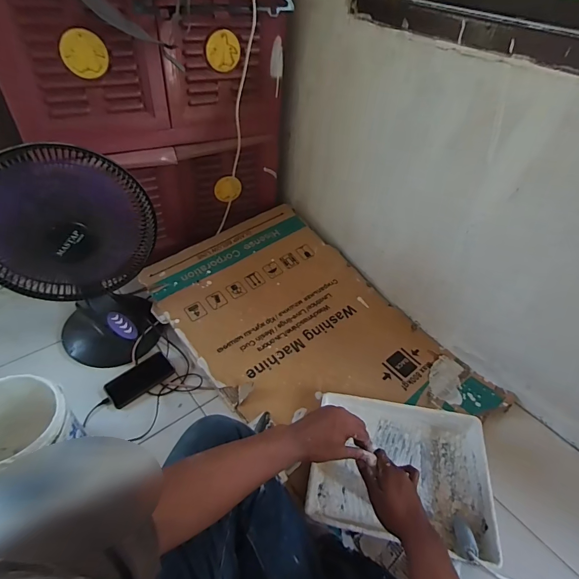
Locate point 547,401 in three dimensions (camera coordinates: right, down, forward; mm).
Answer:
(651, 283, 915)

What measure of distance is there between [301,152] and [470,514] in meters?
1.12

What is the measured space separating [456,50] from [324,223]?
2.170ft

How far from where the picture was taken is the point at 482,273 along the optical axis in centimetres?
89.8

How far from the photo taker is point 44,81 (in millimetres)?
820

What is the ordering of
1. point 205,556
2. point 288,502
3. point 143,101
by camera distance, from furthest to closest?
point 143,101 > point 288,502 > point 205,556

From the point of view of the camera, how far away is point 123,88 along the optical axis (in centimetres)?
91.1

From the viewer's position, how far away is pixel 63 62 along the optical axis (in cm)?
81.4

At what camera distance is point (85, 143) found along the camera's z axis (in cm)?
91.9

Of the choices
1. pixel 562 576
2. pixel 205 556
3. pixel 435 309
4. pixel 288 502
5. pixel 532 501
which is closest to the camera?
pixel 205 556

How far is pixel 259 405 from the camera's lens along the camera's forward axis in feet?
2.93

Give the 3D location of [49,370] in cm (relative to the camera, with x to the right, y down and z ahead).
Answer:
(-64.8, 21.9, 97.7)

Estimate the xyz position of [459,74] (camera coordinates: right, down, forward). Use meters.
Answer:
(0.371, -0.468, 0.789)

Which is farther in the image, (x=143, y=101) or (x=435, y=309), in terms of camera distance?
(x=435, y=309)

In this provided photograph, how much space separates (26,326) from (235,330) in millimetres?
612

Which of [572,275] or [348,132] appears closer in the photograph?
[572,275]

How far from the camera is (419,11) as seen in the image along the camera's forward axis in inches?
31.60

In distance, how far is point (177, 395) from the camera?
3.019 feet

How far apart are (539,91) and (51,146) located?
93.8cm

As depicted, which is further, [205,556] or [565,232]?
[565,232]

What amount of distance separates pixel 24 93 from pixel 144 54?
0.28 m

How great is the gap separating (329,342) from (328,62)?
2.643 feet

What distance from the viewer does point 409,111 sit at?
0.90 meters
